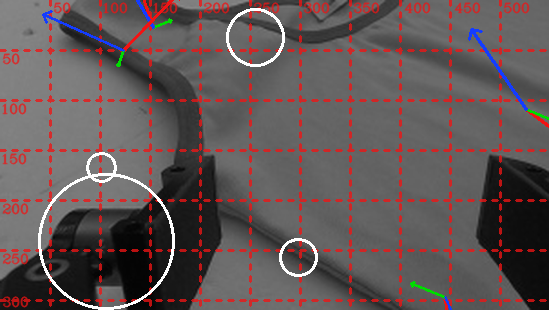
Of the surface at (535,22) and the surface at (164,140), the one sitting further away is the surface at (535,22).
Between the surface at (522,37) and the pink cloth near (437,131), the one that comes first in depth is the pink cloth near (437,131).
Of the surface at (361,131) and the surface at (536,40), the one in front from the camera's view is the surface at (361,131).
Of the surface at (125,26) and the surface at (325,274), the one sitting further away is the surface at (125,26).
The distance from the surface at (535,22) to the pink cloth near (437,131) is 15 cm.
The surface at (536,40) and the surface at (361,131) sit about 15 cm from each other.
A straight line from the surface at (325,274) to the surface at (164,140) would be 9 cm long.
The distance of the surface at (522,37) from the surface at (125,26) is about 24 cm.
